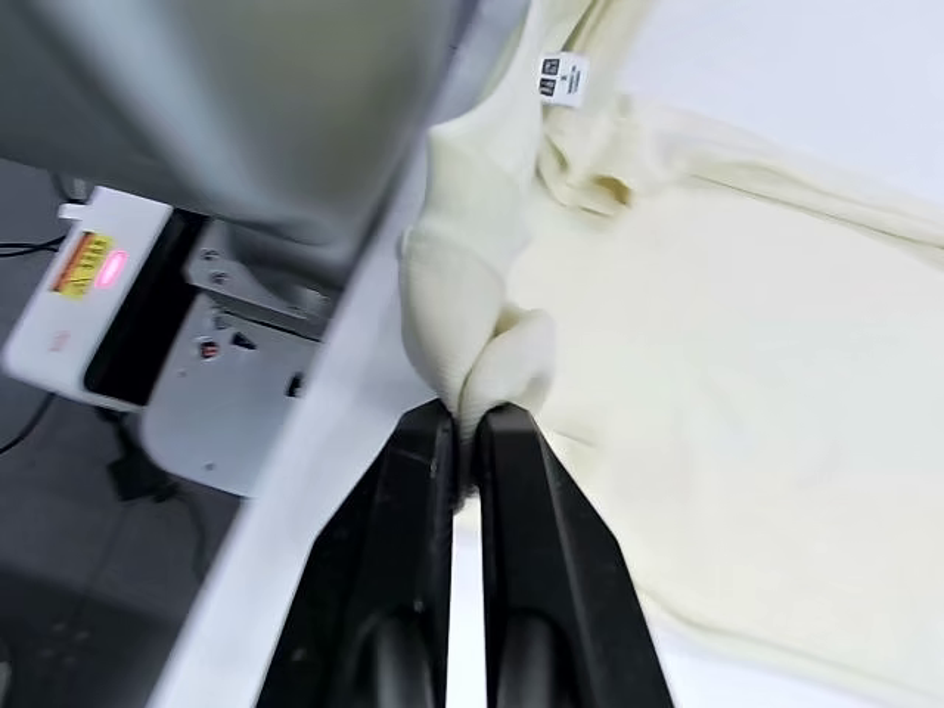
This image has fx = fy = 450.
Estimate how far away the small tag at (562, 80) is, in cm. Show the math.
True size ≈ 2.6 cm
Edge pixels: (560, 105), (566, 52)
Apparent size = sqrt((566 - 560)^2 + (105 - 52)^2) = 53 px
Distance = focal length * true size / apparent size = 450 * 2.6 / 53 = 22.1 cm
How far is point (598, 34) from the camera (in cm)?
24.3
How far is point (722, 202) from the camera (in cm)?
24.4
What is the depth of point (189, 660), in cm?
17.7
